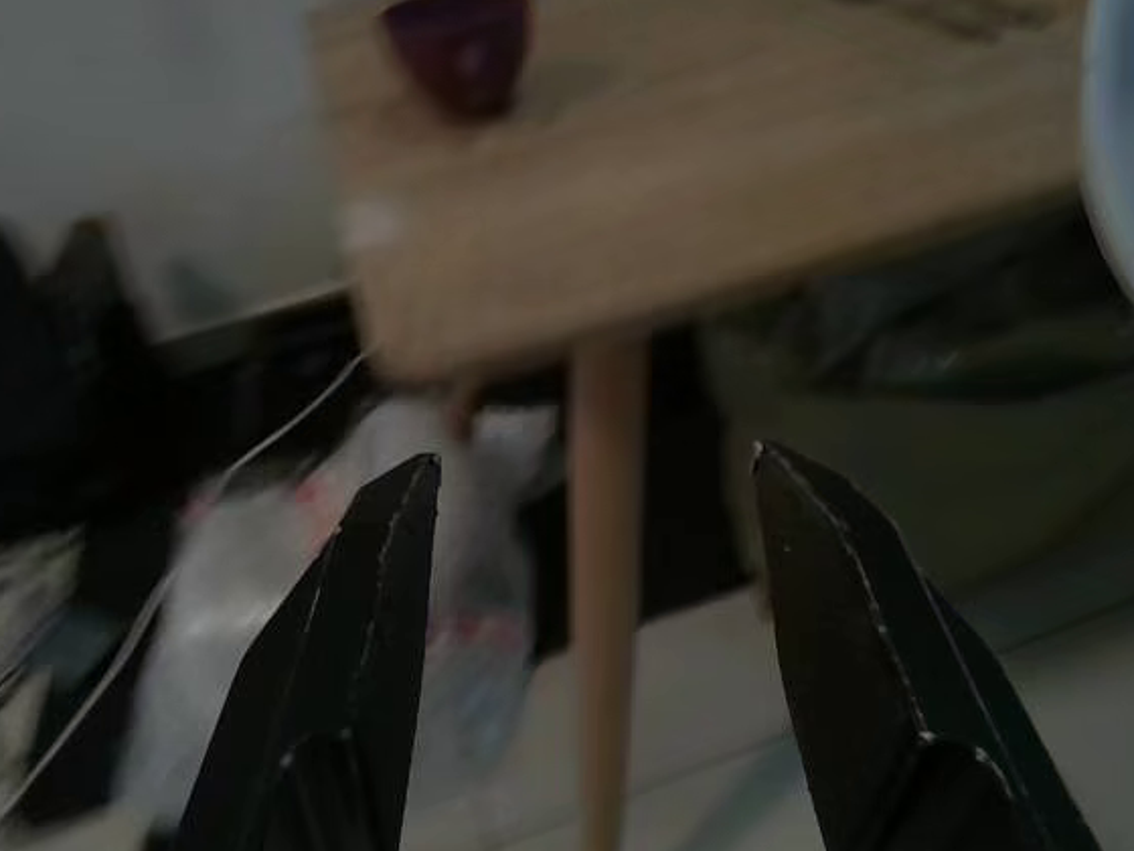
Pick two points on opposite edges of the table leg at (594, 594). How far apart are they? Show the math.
Actual span ≈ 4.6 cm
Opposite edges: (569, 594), (638, 596)
Span in pixels = sqrt((638 - 569)^2 + (596 - 594)^2) = 69 px
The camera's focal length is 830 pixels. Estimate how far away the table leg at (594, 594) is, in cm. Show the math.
Depth = focal length * actual span / span in pixels = 830 * 4.6 / 69 = 55.3 cm
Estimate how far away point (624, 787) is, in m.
0.63
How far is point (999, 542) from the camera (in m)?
0.83
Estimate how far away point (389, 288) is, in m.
0.36
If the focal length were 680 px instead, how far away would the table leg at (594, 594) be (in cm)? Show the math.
Depth = focal length * actual span / span in pixels = 680 * 4.6 / 69 = 45.3 cm
